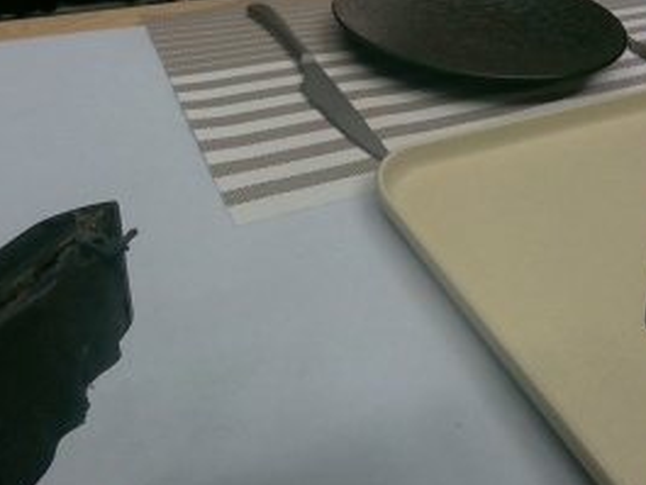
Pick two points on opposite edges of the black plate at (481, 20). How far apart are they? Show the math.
Actual span ≈ 20.3 cm
Opposite edges: (332, 6), (627, 43)
Apparent span = sqrt((627 - 332)^2 + (43 - 6)^2) = 297 px
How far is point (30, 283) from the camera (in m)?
0.066
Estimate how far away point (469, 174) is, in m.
0.267
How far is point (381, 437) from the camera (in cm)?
16.6
